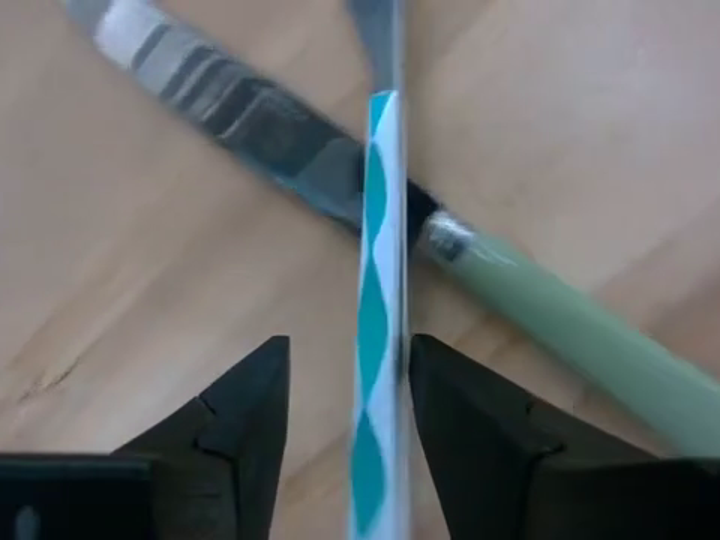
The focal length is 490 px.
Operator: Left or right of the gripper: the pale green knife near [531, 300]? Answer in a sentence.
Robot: The lateral correction needed for the pale green knife near [531, 300] is to the right.
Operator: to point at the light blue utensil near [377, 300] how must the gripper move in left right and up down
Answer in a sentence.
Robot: For a straight-on approach to the light blue utensil near [377, 300], shift the end effector 0.4 cm right and 1.4 cm up.
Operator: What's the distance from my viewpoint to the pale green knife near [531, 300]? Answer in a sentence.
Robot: The pale green knife near [531, 300] lies at roughly 10.9 cm from the camera.
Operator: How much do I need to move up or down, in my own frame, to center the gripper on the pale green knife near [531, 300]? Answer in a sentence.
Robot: According to the wrist camera, the pale green knife near [531, 300] sits relative to the claw's center line at 1.3 cm up.
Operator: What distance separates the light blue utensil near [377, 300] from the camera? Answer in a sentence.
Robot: The distance between the lens and the light blue utensil near [377, 300] is 10.4 cm.
